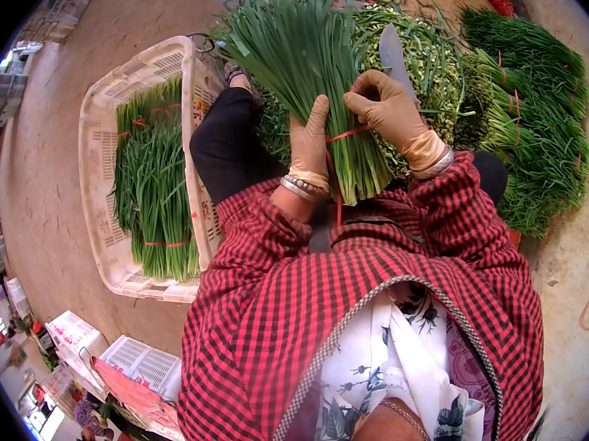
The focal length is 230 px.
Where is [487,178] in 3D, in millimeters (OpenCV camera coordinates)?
(360, -82, 304)

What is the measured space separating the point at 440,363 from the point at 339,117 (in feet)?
1.028

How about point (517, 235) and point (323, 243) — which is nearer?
point (323, 243)

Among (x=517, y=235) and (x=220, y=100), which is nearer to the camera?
(x=220, y=100)

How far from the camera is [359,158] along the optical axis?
304mm

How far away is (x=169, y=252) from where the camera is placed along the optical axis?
576mm

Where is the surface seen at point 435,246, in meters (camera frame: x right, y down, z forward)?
(0.219, 0.041, 0.301)

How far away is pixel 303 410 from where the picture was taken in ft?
0.384

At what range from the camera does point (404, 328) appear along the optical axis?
0.544 ft

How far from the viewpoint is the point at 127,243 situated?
677 millimetres

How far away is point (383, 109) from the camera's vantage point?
0.727 ft

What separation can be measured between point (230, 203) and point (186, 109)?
234mm

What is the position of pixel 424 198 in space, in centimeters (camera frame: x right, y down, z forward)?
(16.1, -2.8, 24.6)

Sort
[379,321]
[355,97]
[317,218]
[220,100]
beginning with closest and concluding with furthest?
[379,321]
[355,97]
[317,218]
[220,100]

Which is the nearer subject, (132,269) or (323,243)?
(323,243)

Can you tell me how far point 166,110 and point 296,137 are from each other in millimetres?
526

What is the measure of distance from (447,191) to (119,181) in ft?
2.985

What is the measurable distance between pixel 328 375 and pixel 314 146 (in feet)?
0.855

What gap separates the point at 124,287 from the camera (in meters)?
0.542

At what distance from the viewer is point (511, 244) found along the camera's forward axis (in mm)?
201

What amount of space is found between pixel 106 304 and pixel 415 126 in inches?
73.83

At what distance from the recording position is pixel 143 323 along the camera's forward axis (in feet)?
3.467

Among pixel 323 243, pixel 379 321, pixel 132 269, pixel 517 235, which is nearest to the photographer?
pixel 379 321
